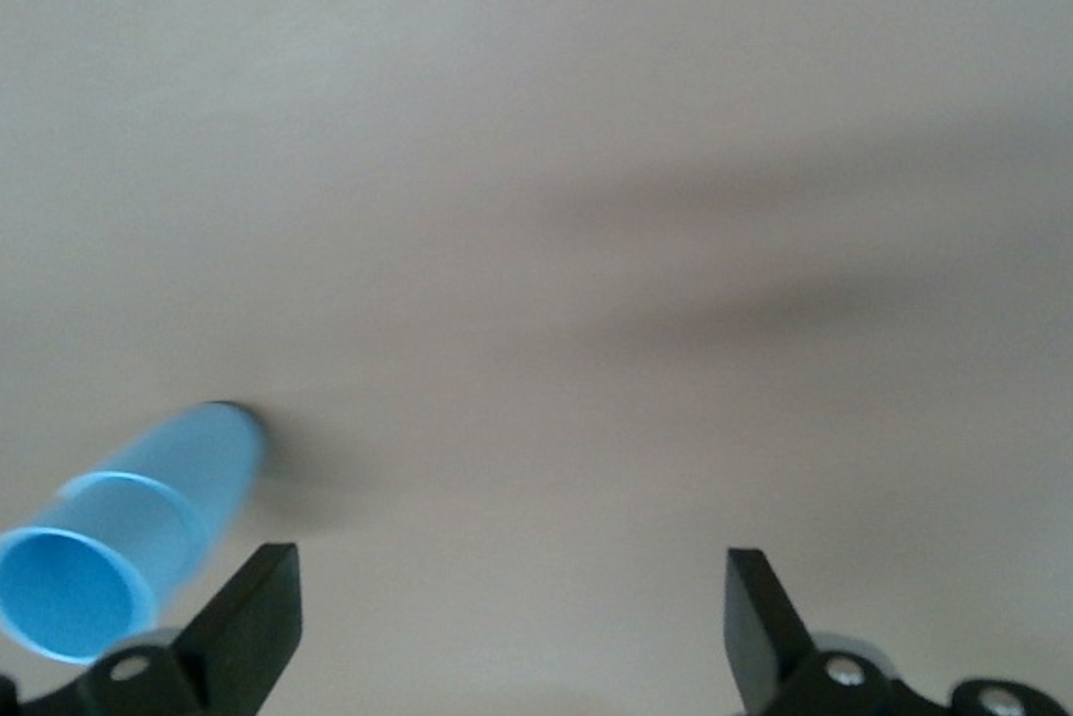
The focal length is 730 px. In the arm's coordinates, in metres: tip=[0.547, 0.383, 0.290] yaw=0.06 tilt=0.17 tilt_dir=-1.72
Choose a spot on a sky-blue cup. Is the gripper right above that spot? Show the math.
Sky-blue cup: at (83, 579)
Where the gripper would land: (560, 265)
Error right in the image ≈ -0.241 m
Error up in the image ≈ -0.132 m
Image right, in the arm's axes = (cos(yaw), sin(yaw)) = (cos(0.06), sin(0.06)) = (0.998, 0.060)
Image up, in the arm's axes = (-sin(yaw), cos(yaw)) = (-0.060, 0.998)
Move = error right × image right + error up × image up = -0.241 × (0.998, 0.060) + (-0.132) × (-0.060, 0.998) = (-0.233, -0.146) m
Target = tip + move = (0.547, 0.383) + (-0.233, -0.146) = (0.314, 0.237) m
Length of the move = √((-0.233)² + (-0.146)²) = 0.275 m
Lined up (within 0.02 m)? 0.275 ≥ 0.02, so no
